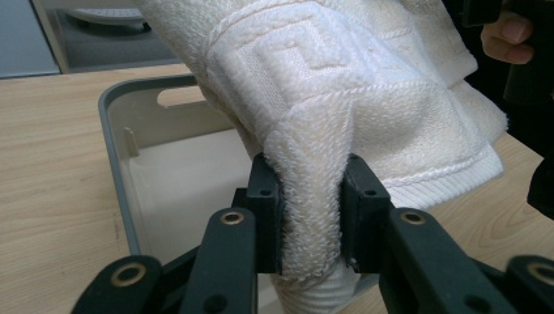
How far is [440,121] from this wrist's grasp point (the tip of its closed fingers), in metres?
0.067

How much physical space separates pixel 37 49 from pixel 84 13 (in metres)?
0.544

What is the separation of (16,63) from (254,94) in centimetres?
146.3

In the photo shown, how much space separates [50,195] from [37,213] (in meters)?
0.021

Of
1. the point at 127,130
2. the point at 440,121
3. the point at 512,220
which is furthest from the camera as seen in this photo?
the point at 512,220

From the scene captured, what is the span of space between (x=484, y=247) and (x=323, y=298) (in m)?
0.337

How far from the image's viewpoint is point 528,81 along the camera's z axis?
0.615 feet

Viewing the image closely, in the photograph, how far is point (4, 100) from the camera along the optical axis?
0.354 metres

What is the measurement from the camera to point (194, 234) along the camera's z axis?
0.907 feet

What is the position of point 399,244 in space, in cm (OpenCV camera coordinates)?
(2.7, 1.9, 6.3)

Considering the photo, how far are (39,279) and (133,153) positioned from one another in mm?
143

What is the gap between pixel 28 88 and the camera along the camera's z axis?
0.376 m

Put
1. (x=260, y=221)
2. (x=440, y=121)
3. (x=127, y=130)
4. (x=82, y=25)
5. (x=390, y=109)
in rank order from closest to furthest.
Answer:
(x=260, y=221) → (x=390, y=109) → (x=440, y=121) → (x=127, y=130) → (x=82, y=25)

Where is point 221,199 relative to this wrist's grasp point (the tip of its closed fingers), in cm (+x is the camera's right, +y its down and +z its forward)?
(-7.1, 4.4, 19.8)

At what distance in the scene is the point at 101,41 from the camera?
1539 millimetres

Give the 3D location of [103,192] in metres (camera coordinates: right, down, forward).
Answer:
(-0.179, 0.037, 0.291)

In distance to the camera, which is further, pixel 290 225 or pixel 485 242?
pixel 485 242

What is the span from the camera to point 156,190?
0.302 metres

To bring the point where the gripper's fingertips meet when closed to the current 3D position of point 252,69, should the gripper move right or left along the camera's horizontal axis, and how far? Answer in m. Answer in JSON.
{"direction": "left", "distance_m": 0.017}

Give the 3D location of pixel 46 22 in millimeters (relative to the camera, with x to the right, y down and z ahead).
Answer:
(-881, -512, 1074)

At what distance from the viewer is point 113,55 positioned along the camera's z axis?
1466mm

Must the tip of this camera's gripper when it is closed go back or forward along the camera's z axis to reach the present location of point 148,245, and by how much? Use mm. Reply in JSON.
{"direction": "forward", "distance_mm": 146}

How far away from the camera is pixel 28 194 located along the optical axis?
0.275 meters

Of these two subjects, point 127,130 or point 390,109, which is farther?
point 127,130

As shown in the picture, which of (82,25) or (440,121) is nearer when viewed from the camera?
(440,121)

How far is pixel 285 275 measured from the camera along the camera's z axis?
3.38 inches

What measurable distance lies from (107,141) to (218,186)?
0.127m
